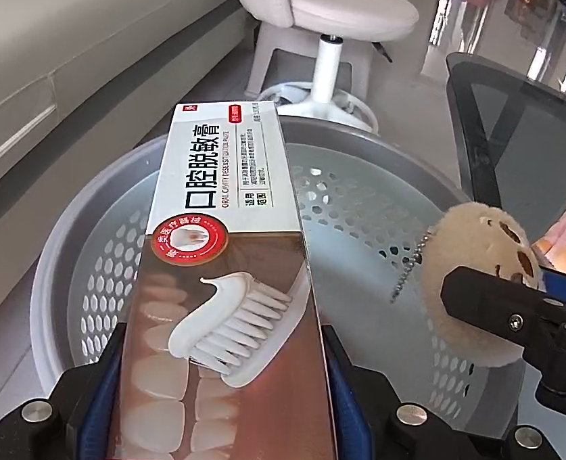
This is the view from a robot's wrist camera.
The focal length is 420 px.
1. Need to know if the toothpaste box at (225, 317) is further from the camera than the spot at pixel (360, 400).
yes
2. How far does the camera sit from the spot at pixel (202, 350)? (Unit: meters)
0.098 m
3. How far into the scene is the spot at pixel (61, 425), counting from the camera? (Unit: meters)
0.068 m
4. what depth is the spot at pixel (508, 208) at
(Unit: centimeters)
30.7 cm
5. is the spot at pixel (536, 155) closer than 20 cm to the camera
no
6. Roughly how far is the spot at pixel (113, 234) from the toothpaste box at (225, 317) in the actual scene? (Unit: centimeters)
16.5 cm
